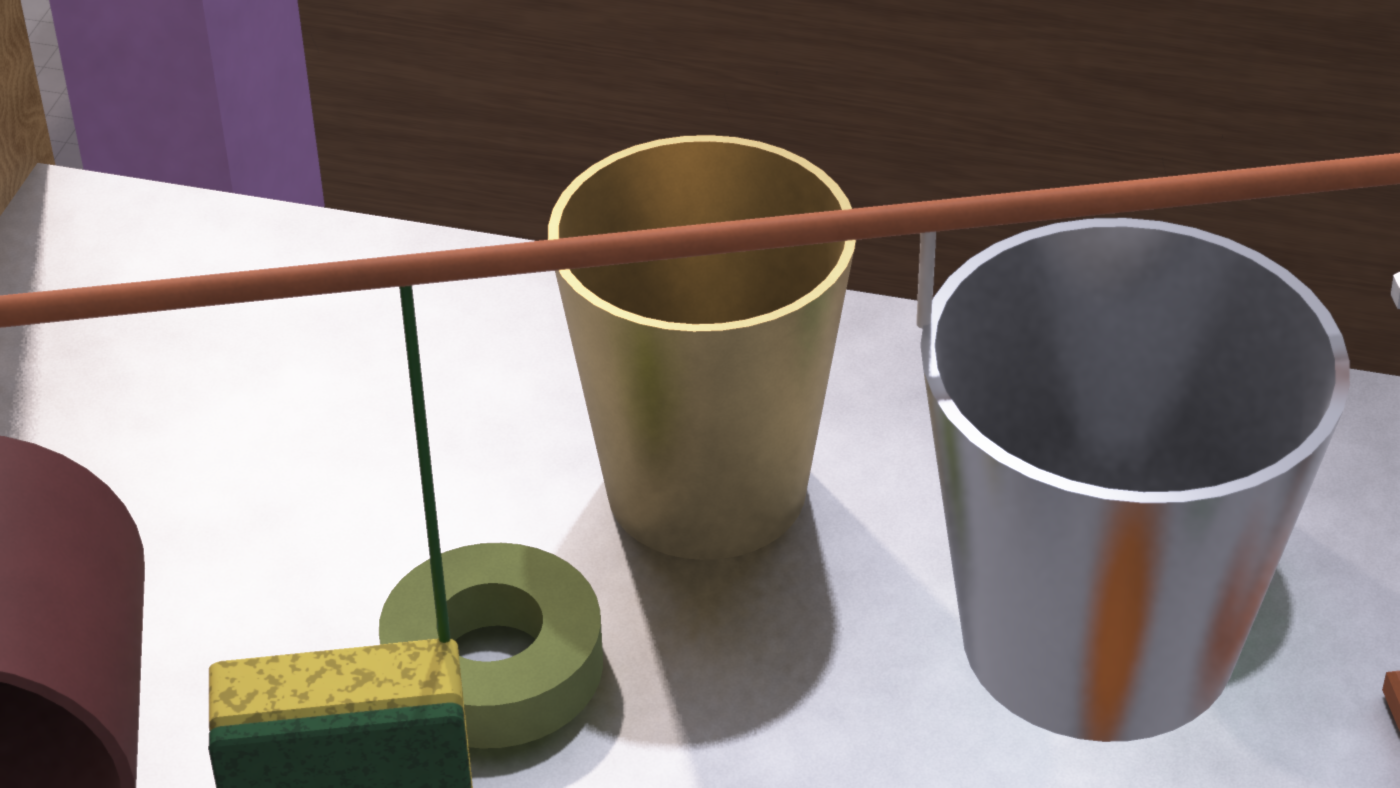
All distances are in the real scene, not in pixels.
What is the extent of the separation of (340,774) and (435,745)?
2.3 centimetres

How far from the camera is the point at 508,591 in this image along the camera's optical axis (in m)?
0.866

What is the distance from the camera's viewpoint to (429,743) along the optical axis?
0.648 meters

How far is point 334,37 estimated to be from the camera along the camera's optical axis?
1.354 m

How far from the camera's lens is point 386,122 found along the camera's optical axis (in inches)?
54.36

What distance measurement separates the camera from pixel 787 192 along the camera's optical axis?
87.9 centimetres

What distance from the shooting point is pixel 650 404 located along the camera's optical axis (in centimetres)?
84.4

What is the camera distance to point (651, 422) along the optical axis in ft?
2.790

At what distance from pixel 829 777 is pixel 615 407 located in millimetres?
127

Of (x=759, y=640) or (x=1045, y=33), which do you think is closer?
(x=759, y=640)

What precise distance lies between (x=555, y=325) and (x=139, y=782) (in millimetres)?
231

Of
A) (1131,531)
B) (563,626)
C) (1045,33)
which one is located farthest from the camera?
(1045,33)

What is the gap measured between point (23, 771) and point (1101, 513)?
0.268 m

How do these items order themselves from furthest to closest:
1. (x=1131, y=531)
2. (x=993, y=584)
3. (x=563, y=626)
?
(x=563, y=626)
(x=993, y=584)
(x=1131, y=531)

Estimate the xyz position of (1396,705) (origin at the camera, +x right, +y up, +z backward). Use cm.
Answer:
(20.5, -9.2, -83.9)

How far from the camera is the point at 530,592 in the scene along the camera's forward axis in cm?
86.2

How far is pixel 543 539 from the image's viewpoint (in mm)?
905

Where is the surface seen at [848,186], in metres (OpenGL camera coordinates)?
(0.070, 0.097, -1.334)

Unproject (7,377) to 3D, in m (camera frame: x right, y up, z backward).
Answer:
(-0.235, 0.006, -0.965)

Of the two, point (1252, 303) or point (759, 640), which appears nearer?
point (1252, 303)

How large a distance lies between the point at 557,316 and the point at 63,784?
0.354 meters

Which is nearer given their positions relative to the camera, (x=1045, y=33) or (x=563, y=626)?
(x=563, y=626)
